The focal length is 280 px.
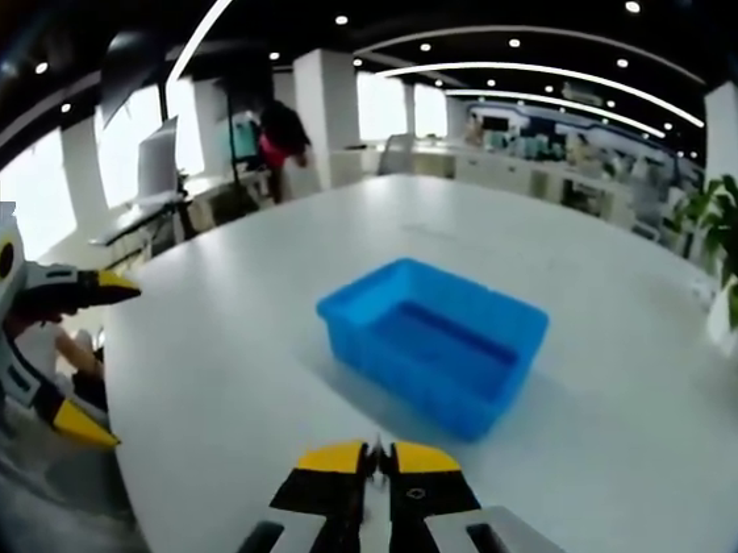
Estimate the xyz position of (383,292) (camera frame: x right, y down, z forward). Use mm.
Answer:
(15, 17, 288)

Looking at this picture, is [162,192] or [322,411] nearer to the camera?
[322,411]

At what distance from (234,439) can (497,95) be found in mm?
5792

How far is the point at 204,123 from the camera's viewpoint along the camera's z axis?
2.948m

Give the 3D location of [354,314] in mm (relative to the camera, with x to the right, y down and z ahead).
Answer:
(-14, 36, 264)

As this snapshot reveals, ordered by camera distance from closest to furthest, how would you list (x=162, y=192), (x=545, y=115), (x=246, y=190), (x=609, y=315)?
1. (x=609, y=315)
2. (x=162, y=192)
3. (x=246, y=190)
4. (x=545, y=115)

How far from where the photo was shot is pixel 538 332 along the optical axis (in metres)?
0.193

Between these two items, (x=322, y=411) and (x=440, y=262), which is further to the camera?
(x=440, y=262)

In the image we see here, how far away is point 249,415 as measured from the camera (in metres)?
0.193

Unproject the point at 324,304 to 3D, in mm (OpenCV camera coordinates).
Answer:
(-38, 24, 231)

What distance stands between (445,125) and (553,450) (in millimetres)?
5998

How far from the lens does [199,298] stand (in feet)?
1.183

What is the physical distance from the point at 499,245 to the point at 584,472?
0.404m

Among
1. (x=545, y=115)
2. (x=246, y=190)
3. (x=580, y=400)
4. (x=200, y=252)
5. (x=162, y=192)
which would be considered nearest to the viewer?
(x=580, y=400)

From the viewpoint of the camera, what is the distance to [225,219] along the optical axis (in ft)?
7.255

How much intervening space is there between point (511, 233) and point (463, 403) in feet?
1.515

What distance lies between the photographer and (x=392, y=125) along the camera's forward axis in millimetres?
4516

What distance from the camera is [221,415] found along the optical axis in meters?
0.191

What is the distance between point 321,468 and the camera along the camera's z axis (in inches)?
2.81

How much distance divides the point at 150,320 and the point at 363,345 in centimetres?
34.2

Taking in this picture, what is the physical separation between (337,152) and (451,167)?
5.010 feet

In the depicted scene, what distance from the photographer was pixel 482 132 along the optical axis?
4.003 metres

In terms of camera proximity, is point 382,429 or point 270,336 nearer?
point 382,429
